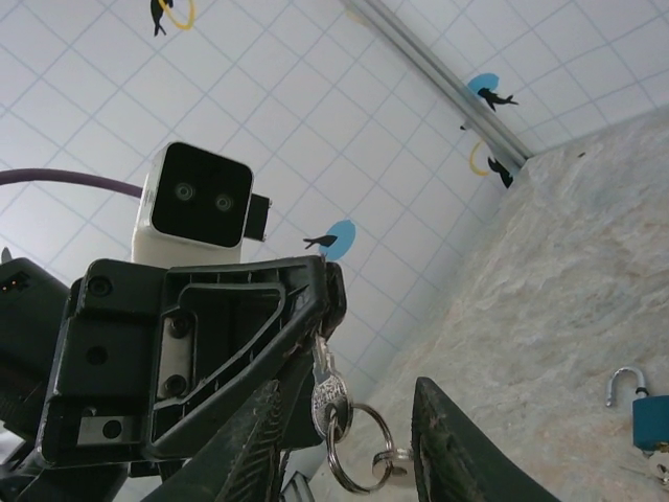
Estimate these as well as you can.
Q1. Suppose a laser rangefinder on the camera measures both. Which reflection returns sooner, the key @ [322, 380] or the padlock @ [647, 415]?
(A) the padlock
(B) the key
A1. B

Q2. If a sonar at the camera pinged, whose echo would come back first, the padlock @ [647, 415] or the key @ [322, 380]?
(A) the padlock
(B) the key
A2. B

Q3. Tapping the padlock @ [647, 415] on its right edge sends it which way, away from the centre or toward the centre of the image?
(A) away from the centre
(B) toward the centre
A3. B

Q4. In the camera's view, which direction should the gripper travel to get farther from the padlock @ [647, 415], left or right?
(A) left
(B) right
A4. A

